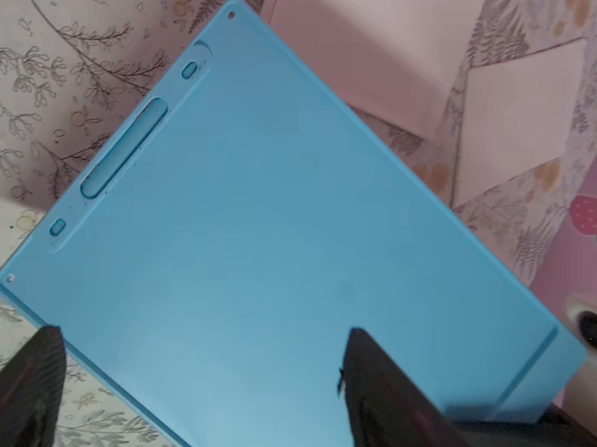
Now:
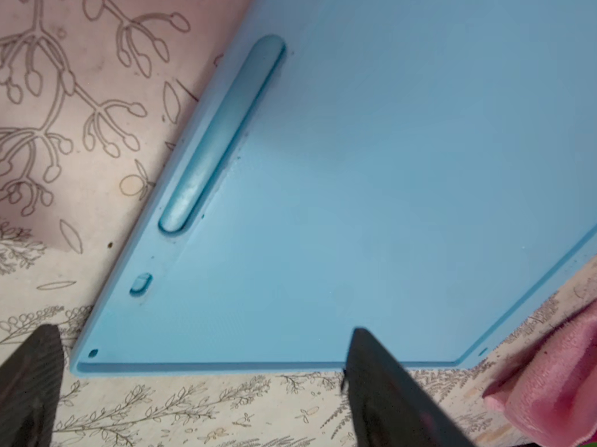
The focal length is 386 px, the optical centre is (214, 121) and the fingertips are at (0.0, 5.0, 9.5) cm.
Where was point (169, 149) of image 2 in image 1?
[35, 173]
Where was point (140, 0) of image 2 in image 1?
[19, 109]
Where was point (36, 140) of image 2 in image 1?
out of view
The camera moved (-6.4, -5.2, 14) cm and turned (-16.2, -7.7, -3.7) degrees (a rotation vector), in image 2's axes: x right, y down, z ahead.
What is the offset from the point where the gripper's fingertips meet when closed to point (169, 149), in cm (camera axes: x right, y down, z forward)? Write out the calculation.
Match in image 1: (35, 173)
Lens distortion: small
Corrected for the turn = (35, 173) rotated by (16.2, 7.7, 3.7) degrees = (95, 54)
Disparity in y = 54 − 149 = -95 px
Pixels from centre = 54 − 121 = -67 px
Depth = (focal length × move down − pixels from centre × move ahead) / disparity = (386 × (-5.2) − (-67) × 14) / (-95) = (-2007.2 − (-938)) / (-95) = -1069.2 / (-95) = 11.3 cm
Right of the camera = (x − centre x) × depth / focal length = (169 − 214) × 11.3 / 386 = -1.3 cm
Down from the camera = (y − centre y) × depth / focal length = (149 − 121) × 11.3 / 386 = 0.8 cm
From the fingertips = (right, down, depth) − fingertips = (-1.3, 0.8, 11.3) − (0.0, 5.0, 9.5) = (-1.3, -4.2, 1.8) cm
Would the fingertips close on that exact spot? no
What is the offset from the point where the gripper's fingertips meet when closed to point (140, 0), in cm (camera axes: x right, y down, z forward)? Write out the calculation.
Match in image 1: (19, 109)
Lens distortion: small
Corrected for the turn = (19, 109) rotated by (16.2, 7.7, 3.7) degrees = (77, -12)
Disparity in x = 77 − 140 = -63 px
Pixels from centre = 77 − 214 = -137 px
Depth = (focal length × move right − pixels from centre × move ahead) / disparity = (386 × (-6.4) − (-137) × 14) / (-63) = (-2470.4 − (-1918)) / (-63) = -552.4 / (-63) = 8.8 cm
Right of the camera = (x − centre x) × depth / focal length = (140 − 214) × 8.8 / 386 = -1.7 cm
Down from the camera = (y − centre y) × depth / focal length = (0 − 121) × 8.8 / 386 = -2.8 cm
From the fingertips = (right, down, depth) − fingertips = (-1.7, -2.8, 8.8) − (0.0, 5.0, 9.5) = (-1.7, -7.8, -0.7) cm
Would the fingertips close on that exact spot? no
